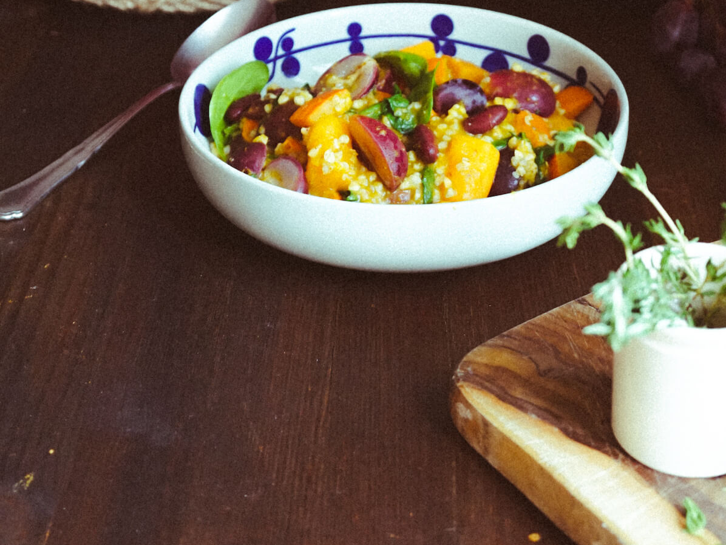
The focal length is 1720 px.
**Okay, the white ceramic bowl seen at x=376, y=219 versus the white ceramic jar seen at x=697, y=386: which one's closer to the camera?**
the white ceramic jar

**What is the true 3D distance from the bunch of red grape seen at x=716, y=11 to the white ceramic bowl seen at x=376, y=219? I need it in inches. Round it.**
approx. 11 inches

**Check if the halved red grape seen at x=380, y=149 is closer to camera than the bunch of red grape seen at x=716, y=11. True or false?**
true

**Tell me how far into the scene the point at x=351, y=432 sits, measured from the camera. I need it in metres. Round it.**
approx. 0.66 metres

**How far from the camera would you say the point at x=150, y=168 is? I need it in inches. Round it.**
approx. 32 inches

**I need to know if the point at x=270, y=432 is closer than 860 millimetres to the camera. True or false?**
true

